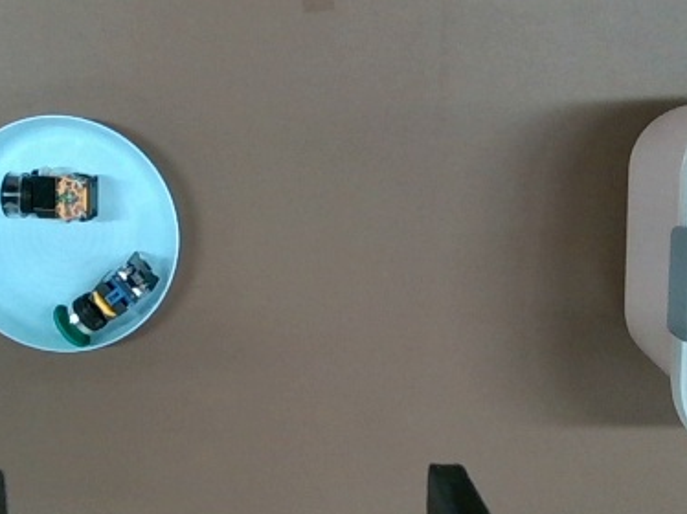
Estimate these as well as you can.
Q1. How far ahead along the tool axis is the light blue plate @ (17, 268) from the TCP? (in mm) Digits only.
A1. 401

Q2. Q: lateral offset of the light blue plate @ (17, 268) from the end effector's fingertips. (in mm) Digits only. Use signs: + is right.
A2. -189

